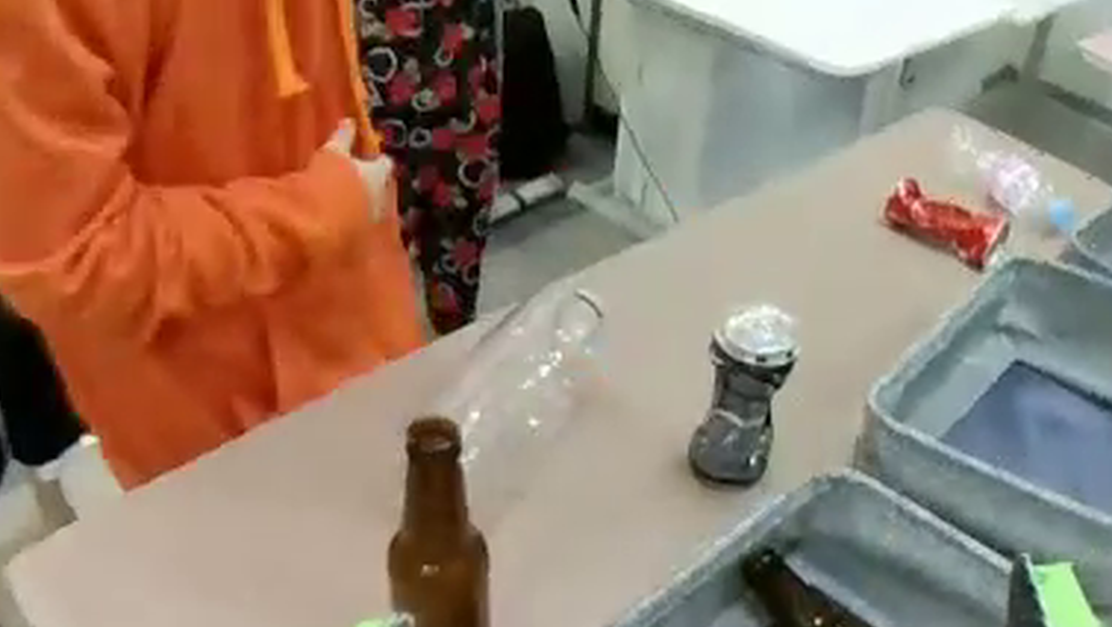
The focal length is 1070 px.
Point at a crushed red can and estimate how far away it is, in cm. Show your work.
Position in the image: (951, 228)
Edge pixels: (891, 191), (999, 245)
Span in the image = sqrt((999 - 891)**2 + (245 - 191)**2) = 121 px
Physical span ~ 12.3 cm
Depth = focal length * physical span / span in the image = 1070 * 12.3 / 121 = 108.8 cm
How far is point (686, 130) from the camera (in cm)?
247.0
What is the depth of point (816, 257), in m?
1.021
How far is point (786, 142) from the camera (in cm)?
253.5
